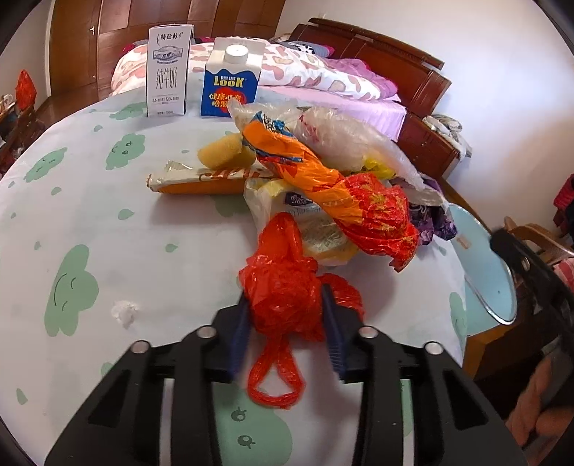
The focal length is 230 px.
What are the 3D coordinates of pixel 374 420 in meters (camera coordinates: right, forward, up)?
(0.022, 0.039, -0.047)

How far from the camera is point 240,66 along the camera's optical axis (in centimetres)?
22.1

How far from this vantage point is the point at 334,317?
89 mm

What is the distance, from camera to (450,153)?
4.361 feet

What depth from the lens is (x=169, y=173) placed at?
140 mm

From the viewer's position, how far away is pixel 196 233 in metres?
0.15

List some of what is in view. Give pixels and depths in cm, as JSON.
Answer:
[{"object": "red bag", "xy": [286, 298], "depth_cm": 9.5}]

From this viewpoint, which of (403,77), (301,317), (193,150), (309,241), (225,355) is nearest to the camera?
(225,355)

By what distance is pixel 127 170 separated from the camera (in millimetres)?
167

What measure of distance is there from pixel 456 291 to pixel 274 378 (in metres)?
0.18

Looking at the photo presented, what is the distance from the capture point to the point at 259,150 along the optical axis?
127 mm

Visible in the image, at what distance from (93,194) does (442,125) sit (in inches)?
81.28

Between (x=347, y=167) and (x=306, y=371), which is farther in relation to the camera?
(x=347, y=167)

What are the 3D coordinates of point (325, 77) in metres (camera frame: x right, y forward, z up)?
(0.206, 0.987, 0.829)

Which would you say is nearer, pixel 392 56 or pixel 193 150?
pixel 193 150

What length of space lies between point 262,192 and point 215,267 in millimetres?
55

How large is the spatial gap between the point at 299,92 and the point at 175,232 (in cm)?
104.6

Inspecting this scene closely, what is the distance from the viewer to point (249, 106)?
0.15 meters
